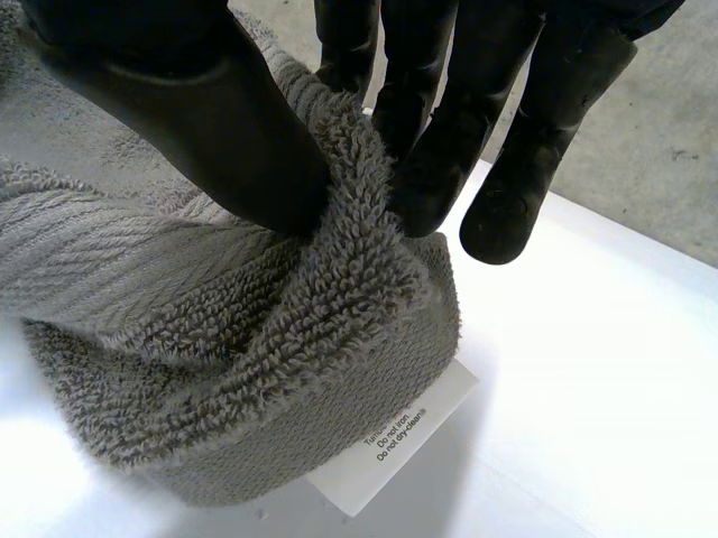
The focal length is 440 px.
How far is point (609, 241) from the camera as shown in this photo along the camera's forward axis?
1.735 feet

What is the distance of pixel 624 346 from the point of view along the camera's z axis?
381mm

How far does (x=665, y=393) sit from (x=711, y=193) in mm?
332

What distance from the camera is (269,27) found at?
2.452 ft

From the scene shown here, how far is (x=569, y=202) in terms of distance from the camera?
59.5 centimetres

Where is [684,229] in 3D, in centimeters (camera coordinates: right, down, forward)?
(42.7, -4.7, 56.6)

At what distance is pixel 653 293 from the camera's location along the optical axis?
463mm

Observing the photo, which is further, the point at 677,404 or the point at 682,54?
the point at 682,54

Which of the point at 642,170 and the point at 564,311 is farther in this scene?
the point at 642,170

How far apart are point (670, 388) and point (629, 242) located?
0.786ft

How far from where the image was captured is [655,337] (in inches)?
15.87

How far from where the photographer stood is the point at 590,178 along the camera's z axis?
59.8 cm

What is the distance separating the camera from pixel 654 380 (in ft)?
1.178

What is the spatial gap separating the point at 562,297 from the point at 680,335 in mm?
122

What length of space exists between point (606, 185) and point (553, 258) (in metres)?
0.214

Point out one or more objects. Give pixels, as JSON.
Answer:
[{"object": "white care label", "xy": [393, 443]}]

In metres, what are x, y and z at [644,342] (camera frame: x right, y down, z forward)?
(0.260, 0.070, 0.394)
